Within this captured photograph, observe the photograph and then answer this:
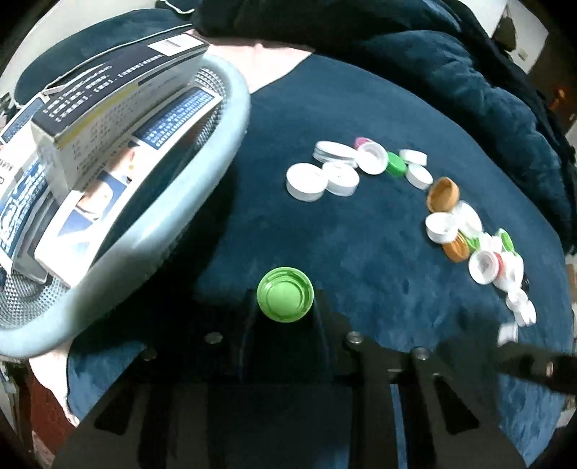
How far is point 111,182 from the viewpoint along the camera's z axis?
0.061 m

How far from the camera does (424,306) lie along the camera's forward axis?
0.140m

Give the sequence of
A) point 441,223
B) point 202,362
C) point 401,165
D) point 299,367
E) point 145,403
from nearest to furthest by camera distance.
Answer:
1. point 145,403
2. point 202,362
3. point 299,367
4. point 441,223
5. point 401,165

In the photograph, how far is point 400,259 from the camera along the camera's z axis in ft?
0.513

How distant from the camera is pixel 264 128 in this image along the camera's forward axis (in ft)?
0.665

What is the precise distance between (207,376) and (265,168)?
156 millimetres

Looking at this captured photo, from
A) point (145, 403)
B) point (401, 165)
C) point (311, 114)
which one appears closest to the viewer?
point (145, 403)

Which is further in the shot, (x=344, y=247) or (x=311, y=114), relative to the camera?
(x=311, y=114)

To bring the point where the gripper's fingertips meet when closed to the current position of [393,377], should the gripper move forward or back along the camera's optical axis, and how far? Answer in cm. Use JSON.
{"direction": "back", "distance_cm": 6.8}

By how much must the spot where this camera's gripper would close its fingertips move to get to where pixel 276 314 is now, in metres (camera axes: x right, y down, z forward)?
(-0.006, 0.005, -0.016)

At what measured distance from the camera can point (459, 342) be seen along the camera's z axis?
126 mm

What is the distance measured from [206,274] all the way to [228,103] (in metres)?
0.098

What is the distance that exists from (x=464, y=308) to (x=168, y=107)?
25.8 cm

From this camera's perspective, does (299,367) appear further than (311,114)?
No

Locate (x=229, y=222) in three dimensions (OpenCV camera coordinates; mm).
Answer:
(-39, -12, 146)

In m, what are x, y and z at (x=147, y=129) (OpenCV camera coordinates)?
(-0.063, -0.049, 0.076)

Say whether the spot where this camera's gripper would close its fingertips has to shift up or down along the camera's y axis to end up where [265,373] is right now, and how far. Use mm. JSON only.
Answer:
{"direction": "down", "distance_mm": 41}

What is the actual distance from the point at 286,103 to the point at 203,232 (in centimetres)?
19.8

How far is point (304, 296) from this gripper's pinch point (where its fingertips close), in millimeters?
17

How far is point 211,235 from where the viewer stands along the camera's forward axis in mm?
140

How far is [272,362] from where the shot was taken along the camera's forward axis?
0.111 m

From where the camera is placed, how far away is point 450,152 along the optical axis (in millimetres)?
279

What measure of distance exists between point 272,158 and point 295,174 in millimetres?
39

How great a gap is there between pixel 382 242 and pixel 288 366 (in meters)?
0.112

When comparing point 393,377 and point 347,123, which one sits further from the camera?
point 347,123

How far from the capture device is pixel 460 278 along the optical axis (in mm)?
155

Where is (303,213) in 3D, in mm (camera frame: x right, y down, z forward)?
(12, -19, 159)
